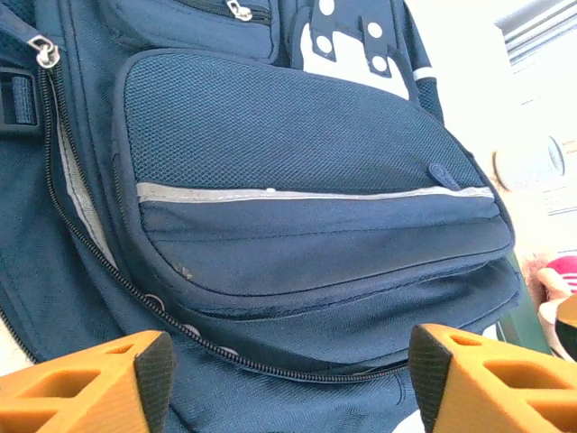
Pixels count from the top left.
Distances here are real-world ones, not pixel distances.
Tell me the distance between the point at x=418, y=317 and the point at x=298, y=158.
approx. 11.0 centimetres
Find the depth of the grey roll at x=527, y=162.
approx. 50.4 centimetres
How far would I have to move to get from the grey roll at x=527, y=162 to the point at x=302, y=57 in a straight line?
approx. 42.1 centimetres
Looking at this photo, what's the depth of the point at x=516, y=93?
approx. 66.9 centimetres
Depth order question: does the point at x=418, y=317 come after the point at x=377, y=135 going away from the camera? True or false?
false
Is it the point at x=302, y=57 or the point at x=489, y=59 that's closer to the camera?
the point at x=302, y=57
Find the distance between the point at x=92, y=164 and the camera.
approx. 16.4 centimetres
